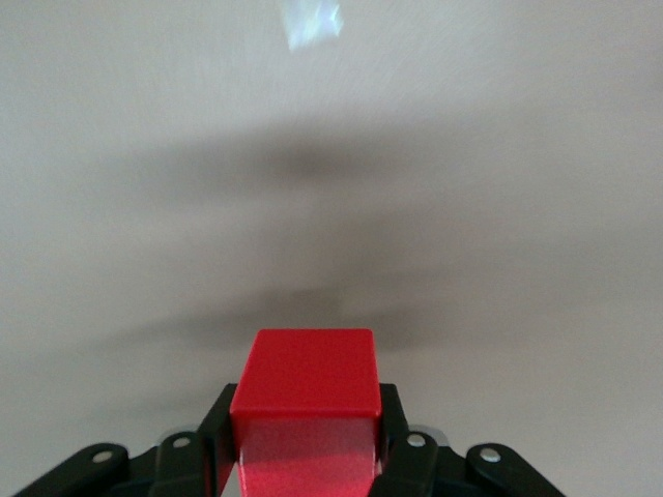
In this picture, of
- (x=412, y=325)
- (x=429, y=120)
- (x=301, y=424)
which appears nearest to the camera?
(x=301, y=424)

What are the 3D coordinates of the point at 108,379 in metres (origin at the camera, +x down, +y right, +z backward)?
(0.073, -0.131, -0.230)

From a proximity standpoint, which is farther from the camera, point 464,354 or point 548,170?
point 464,354

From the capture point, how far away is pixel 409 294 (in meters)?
0.219

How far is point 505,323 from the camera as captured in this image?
0.750ft

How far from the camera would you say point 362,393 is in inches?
5.21

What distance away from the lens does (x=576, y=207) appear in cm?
20.6

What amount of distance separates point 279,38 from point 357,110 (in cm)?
4.5

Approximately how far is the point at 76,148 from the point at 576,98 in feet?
0.768

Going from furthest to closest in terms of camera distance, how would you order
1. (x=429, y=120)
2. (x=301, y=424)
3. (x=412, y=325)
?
(x=412, y=325), (x=429, y=120), (x=301, y=424)

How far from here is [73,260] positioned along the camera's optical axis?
0.203 m

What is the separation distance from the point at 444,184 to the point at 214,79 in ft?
0.386

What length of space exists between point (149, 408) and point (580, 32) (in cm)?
29.8

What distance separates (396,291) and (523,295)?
0.072 m

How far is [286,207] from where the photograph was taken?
199 millimetres

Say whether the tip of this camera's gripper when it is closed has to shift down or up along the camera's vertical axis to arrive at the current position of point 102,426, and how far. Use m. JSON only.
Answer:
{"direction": "down", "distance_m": 0.043}

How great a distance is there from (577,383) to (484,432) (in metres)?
0.065

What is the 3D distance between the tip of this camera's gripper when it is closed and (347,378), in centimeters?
3.4

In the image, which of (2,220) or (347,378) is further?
(2,220)

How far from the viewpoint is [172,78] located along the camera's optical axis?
0.575 feet

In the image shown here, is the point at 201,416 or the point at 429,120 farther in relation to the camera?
the point at 201,416

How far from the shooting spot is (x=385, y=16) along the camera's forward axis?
0.170 metres

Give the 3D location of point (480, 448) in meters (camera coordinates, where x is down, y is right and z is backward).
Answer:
(0.054, 0.040, -0.109)

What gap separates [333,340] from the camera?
16.1cm

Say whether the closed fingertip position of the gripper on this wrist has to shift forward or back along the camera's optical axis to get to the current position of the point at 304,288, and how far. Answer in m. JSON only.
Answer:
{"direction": "forward", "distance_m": 0.051}

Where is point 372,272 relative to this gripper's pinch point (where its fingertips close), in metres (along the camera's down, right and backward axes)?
(-0.052, 0.030, -0.050)

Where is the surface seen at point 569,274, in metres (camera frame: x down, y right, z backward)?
(0.012, 0.129, -0.220)
